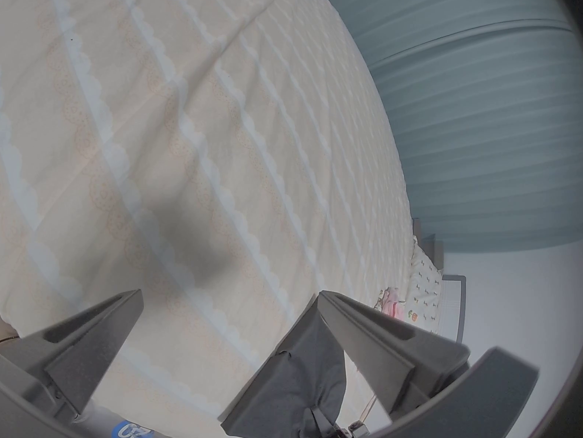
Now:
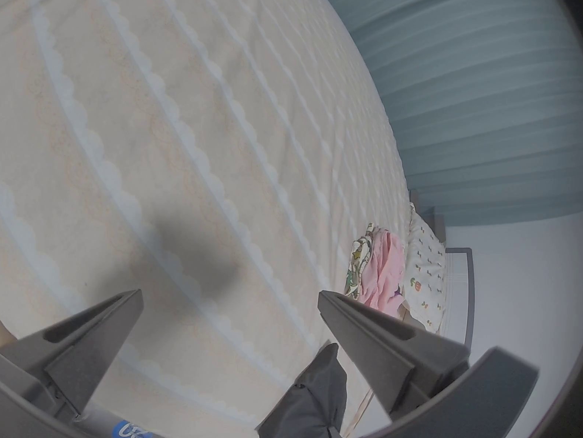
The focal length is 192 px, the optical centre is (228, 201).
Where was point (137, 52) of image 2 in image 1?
[270, 276]
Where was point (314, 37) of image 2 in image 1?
[360, 131]
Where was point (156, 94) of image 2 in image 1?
[283, 305]
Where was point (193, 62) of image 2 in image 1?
[301, 260]
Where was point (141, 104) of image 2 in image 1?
[277, 318]
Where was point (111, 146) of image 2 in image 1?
[264, 352]
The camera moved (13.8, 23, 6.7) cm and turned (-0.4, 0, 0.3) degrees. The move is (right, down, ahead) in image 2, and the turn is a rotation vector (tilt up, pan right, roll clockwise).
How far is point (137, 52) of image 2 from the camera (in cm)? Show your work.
Same point in image 1: (270, 276)
Lens distortion: too large to triangulate
Depth by eye ≈ 14.6 cm
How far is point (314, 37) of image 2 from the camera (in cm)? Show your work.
Same point in image 1: (360, 131)
Lens distortion: too large to triangulate
Depth by eye ≈ 38.0 cm
